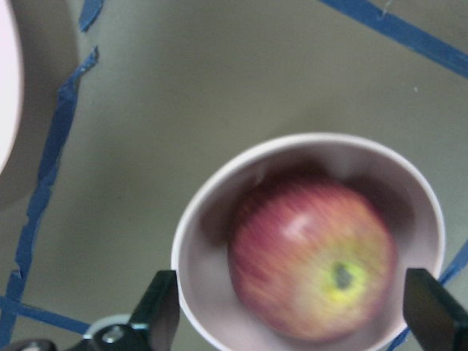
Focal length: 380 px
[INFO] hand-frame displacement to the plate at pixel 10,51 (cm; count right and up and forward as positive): (-12, 10, 2)
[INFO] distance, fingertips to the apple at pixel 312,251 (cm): 2
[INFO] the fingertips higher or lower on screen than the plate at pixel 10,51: lower
